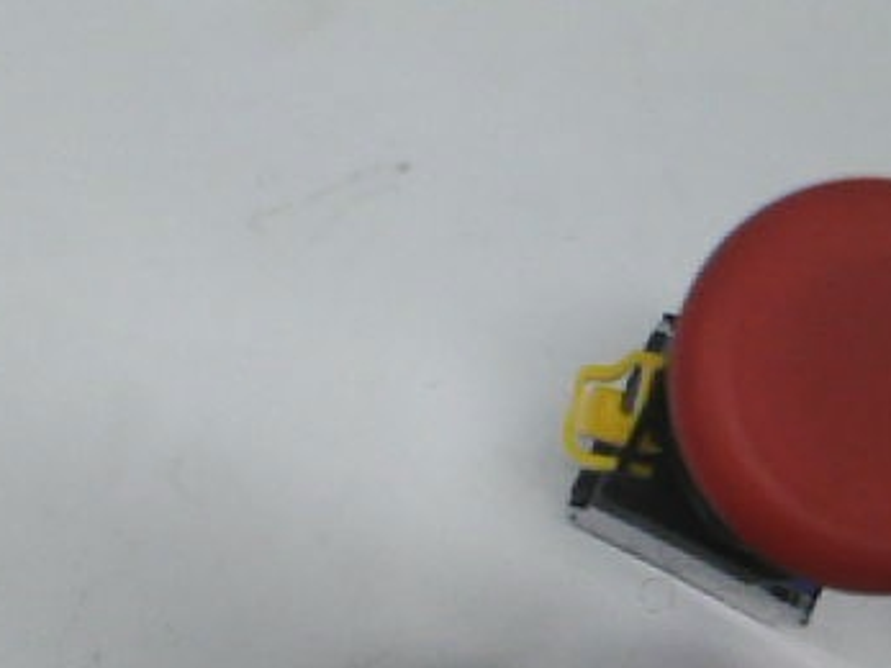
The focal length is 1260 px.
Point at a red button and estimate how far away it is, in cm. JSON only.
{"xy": [874, 371], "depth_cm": 11.3}
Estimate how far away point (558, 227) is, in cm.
19.0
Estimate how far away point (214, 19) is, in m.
0.189
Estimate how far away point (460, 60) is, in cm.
19.2
